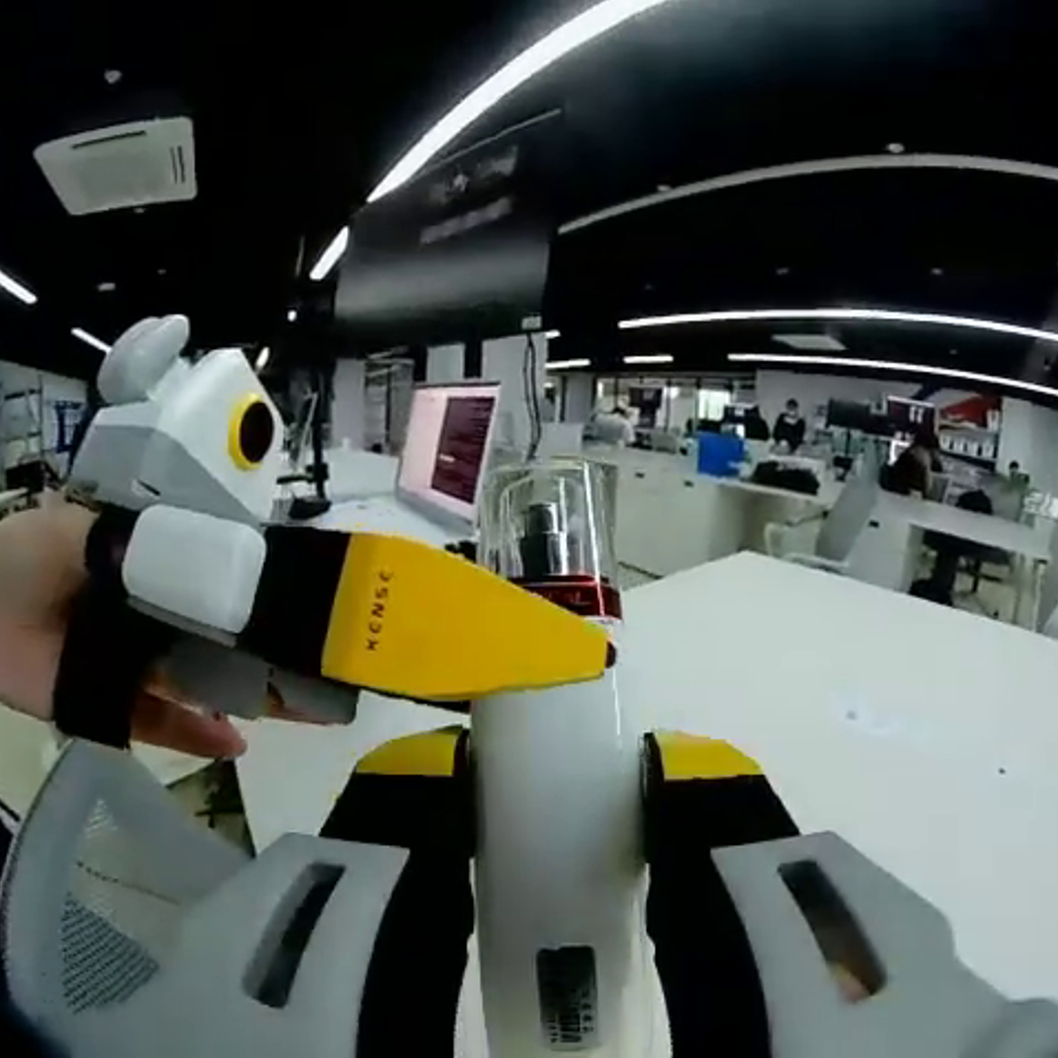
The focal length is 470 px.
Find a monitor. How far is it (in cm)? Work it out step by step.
Position in the image: (452, 415)
Opposite edges: (434, 512), (459, 384)
Apparent size = √((459 − 434)² + (512 − 384)²) = 130 px
Real size ≈ 23.0 cm
Distance from the camera = focal length × real size / apparent size = 470 × 23.0 / 130 = 83.2 cm
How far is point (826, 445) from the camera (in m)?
5.074
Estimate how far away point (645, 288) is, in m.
4.712
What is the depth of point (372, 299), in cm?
75.1
